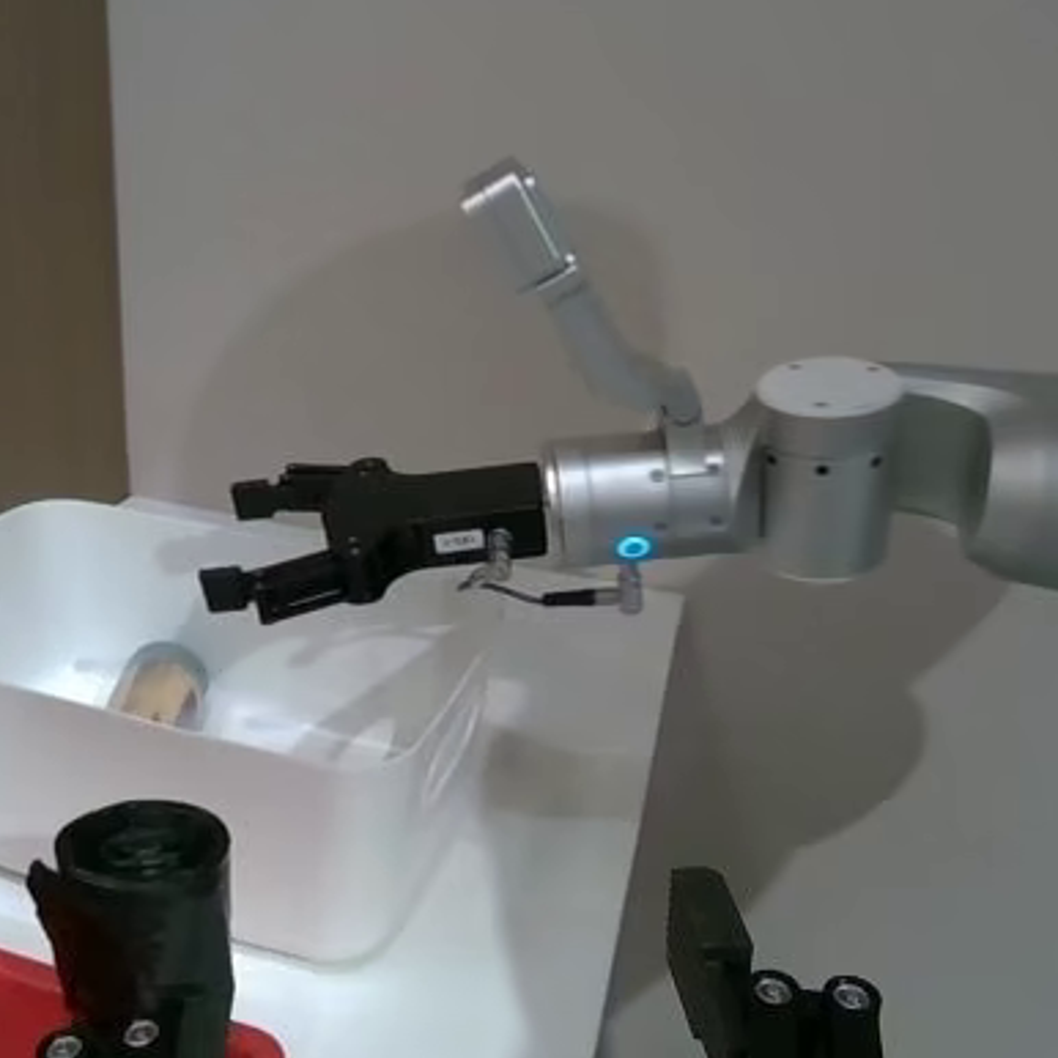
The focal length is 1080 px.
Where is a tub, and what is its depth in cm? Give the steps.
Location: (160, 683)
Endpoints: (121, 672), (204, 692)
Apparent span = sqrt((204 - 121)^2 + (692 - 672)^2) = 85 px
True span: about 4.9 cm
Depth = focal length * true span / apparent span = 1080 * 4.9 / 85 = 62.3 cm
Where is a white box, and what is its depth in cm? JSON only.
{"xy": [127, 755], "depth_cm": 44.3}
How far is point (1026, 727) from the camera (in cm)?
79.9
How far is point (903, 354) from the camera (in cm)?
72.2
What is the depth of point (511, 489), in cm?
46.3
